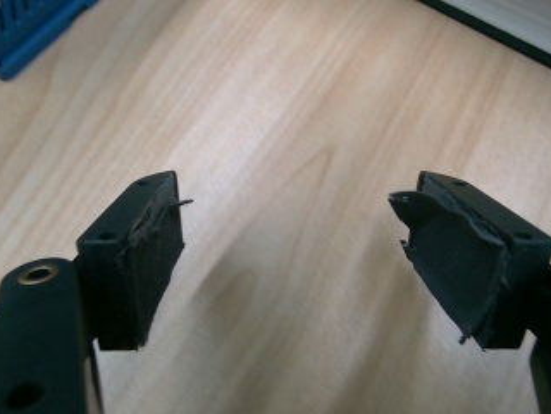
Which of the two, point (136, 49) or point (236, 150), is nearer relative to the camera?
point (236, 150)

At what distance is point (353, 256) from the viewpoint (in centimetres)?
11.4

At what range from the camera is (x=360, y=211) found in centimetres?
12.0

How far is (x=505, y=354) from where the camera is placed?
0.326ft

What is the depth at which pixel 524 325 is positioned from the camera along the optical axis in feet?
0.235

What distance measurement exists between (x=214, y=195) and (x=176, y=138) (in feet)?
0.094

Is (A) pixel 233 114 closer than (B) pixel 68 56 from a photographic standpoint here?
Yes

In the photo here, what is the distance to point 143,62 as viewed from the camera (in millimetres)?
154

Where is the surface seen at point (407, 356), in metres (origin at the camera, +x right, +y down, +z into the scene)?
(0.036, 0.041, 0.101)

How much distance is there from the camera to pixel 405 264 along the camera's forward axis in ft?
0.366

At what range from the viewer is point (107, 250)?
0.222 ft

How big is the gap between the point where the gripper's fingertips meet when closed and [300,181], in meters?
0.019

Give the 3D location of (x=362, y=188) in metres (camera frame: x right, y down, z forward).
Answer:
(0.028, -0.006, 0.123)

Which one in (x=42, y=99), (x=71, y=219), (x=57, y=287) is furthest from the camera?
(x=42, y=99)

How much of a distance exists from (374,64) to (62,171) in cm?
12.3

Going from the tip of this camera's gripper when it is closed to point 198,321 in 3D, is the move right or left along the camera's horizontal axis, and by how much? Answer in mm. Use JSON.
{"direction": "left", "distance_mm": 26}

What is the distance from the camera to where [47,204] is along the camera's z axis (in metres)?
0.130

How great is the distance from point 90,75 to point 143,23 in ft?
0.111

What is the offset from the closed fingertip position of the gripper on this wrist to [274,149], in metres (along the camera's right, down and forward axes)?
(-0.004, -0.016, 0.024)

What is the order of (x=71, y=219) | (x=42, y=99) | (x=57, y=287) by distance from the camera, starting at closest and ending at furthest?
(x=57, y=287) < (x=71, y=219) < (x=42, y=99)

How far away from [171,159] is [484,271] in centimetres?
10.3

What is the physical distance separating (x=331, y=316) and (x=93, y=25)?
0.161 m

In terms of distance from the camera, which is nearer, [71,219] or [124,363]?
[124,363]

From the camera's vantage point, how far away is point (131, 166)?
13.4cm

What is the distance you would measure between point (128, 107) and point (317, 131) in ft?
0.244

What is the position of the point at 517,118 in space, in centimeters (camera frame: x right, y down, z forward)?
(8.3, -3.1, 12.9)

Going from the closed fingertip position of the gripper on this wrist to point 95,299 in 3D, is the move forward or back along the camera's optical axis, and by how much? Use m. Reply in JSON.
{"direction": "back", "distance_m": 0.037}
